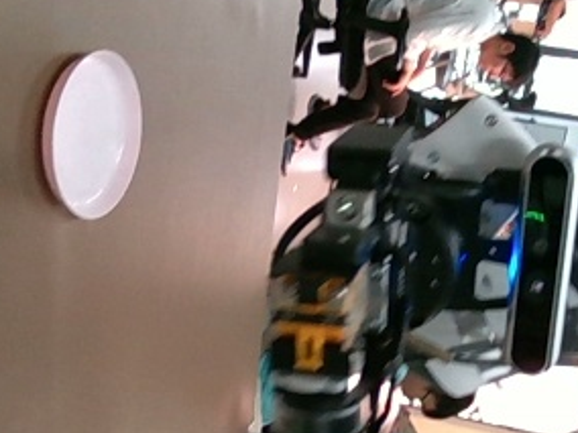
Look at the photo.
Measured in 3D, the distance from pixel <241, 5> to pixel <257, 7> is 0.07 m.
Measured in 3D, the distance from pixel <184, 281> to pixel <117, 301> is 0.21 m.
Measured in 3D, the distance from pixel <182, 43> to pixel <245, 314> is 0.63 m.
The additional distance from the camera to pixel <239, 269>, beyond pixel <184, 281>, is 0.23 m.
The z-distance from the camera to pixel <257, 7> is 1.34 m.
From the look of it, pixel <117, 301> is 1.03 m from the camera.
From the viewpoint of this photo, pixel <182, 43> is 1.10 m away.
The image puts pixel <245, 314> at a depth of 1.56 m.
